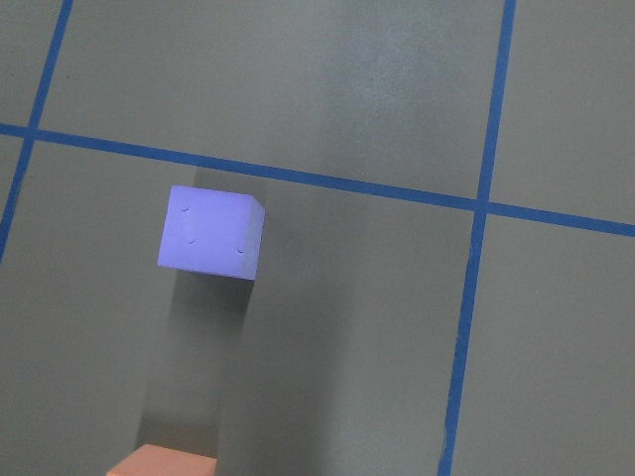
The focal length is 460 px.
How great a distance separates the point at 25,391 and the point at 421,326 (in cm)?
33.5

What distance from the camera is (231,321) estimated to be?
1.255 feet

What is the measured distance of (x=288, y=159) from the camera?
39.9 centimetres

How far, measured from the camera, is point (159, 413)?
1.231ft

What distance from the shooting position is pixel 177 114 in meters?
0.409

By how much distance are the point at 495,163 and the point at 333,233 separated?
151mm

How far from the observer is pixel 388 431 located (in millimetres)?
366

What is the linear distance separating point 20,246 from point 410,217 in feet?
1.113

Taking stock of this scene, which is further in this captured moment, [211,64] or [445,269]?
[211,64]

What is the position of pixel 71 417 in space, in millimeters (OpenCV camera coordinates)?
(-203, 151, 378)

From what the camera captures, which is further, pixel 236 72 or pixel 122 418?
pixel 236 72

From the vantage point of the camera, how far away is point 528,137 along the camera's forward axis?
1.291ft

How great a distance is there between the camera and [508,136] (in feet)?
1.294

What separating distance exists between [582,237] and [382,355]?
0.635ft

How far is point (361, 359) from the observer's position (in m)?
0.374

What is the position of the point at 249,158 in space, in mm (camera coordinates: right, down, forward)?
(-60, -69, 401)

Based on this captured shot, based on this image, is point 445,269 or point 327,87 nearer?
point 445,269

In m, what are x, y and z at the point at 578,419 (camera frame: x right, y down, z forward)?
(0.207, 0.146, 0.362)

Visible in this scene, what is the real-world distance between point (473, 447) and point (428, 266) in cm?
14.8

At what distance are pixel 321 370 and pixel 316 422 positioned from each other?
1.64 inches

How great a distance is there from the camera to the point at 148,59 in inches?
16.43
